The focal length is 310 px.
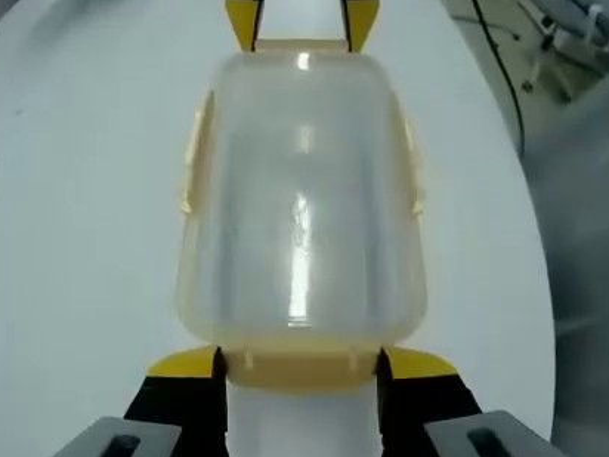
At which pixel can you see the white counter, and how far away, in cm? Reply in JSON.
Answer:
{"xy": [37, 231], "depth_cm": 21.9}

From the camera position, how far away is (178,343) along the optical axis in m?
0.194

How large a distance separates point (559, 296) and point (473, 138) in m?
0.183

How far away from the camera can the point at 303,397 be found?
18.4 centimetres

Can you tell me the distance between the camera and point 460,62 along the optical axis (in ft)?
0.967

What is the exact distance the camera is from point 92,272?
209 mm

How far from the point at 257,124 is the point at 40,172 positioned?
0.817 ft

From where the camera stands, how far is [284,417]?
0.178 m

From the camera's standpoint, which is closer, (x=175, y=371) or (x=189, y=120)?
(x=175, y=371)

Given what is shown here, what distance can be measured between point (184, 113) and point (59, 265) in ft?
0.593

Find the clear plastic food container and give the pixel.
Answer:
(300, 201)

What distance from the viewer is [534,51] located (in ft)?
4.788

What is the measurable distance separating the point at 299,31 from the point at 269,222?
248 millimetres

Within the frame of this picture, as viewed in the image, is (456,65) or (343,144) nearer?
(343,144)

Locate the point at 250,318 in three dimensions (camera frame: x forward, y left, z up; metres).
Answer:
(0.166, 0.029, -0.050)

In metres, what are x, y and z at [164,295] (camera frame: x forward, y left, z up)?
(0.205, 0.099, -0.049)

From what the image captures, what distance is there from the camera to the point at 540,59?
1.429 metres

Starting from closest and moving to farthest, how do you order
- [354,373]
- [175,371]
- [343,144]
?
1. [175,371]
2. [354,373]
3. [343,144]

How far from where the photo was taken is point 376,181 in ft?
0.658
